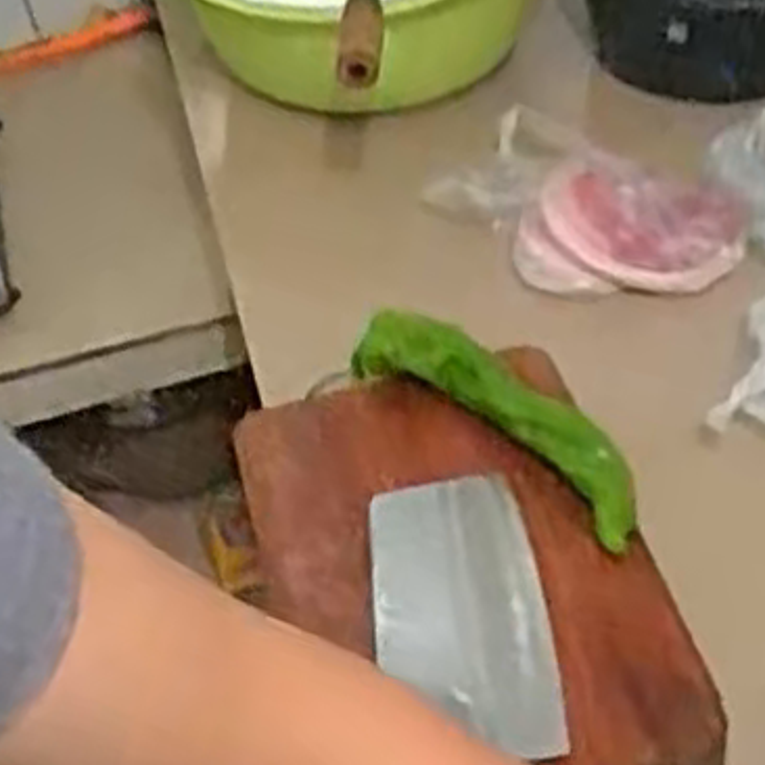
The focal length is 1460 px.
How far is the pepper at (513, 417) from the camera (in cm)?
76.9
